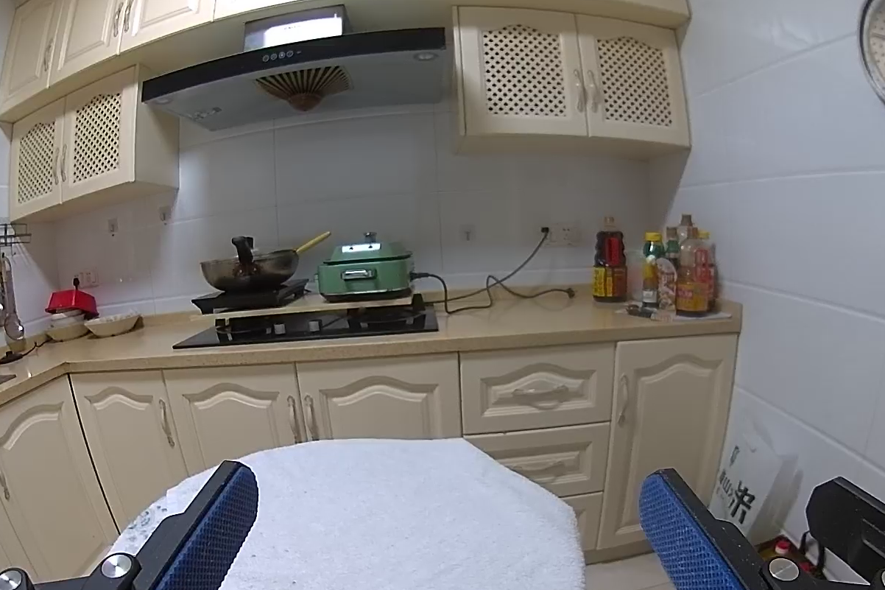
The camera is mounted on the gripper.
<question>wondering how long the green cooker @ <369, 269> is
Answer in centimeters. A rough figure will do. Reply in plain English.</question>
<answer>The length of the green cooker @ <369, 269> is about 26 cm.</answer>
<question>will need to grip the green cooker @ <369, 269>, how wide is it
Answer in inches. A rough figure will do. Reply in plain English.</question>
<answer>The span of the green cooker @ <369, 269> from edge to edge is 6 in.</answer>
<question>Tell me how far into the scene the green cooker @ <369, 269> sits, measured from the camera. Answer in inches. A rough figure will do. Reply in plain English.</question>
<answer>The camera is separated from the green cooker @ <369, 269> by 48 in.</answer>
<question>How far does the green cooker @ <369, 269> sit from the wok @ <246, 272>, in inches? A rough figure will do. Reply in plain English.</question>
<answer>The actual distance between the wok @ <246, 272> and the green cooker @ <369, 269> is close to 15 in.</answer>
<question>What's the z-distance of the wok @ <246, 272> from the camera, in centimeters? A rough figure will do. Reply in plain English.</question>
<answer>The estimated depth of the wok @ <246, 272> from the camera is 126 cm.</answer>
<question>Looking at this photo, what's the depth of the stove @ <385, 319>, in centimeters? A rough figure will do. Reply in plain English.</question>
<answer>The camera is separated from the stove @ <385, 319> by 129 cm.</answer>
